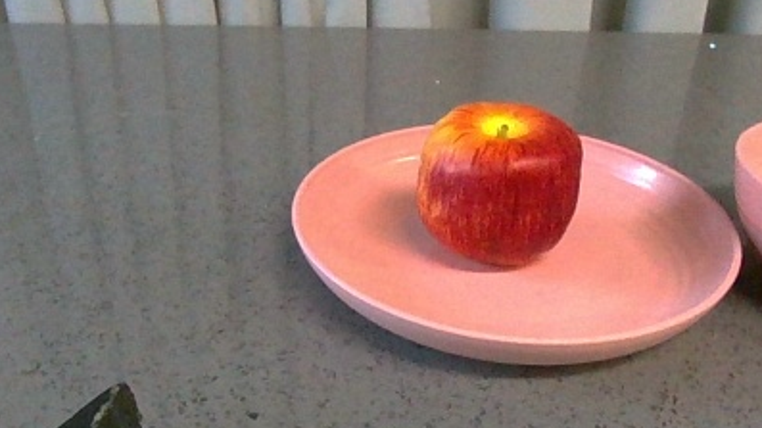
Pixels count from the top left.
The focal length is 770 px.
The apple — how wide is it in reality?

Roughly 67 millimeters.

How far away from the viewer does the apple sit?

Roughly 307 millimeters from the viewpoint.

Quick check: how far is the apple near (x=498, y=164) from the plate near (x=645, y=260)?

Straight line: 95 millimeters.

